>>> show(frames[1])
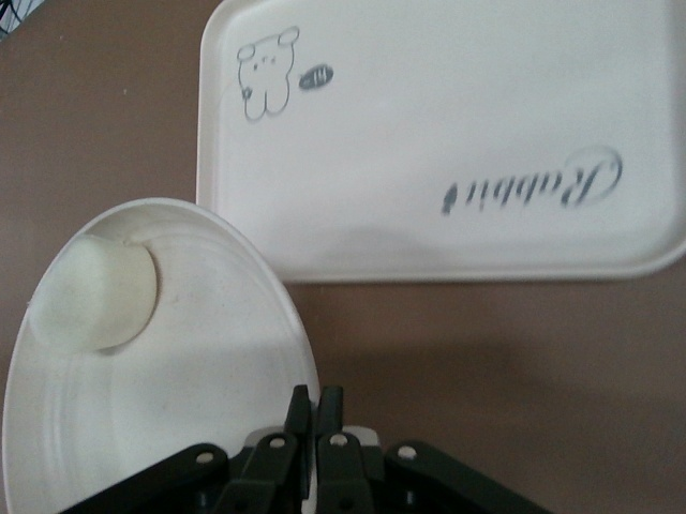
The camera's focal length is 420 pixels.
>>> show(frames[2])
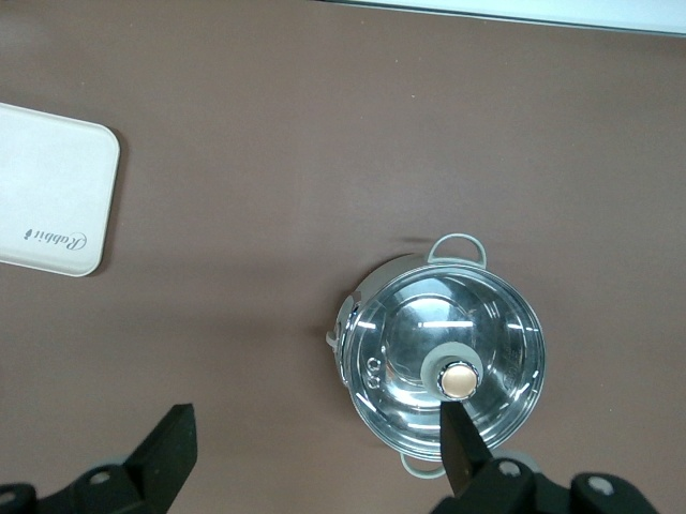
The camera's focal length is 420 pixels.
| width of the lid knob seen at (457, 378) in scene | 3.9 cm |
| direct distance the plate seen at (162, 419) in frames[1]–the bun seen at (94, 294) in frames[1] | 7.3 cm |
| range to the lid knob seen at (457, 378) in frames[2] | 43.4 cm |
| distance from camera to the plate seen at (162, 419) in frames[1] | 21.4 cm |
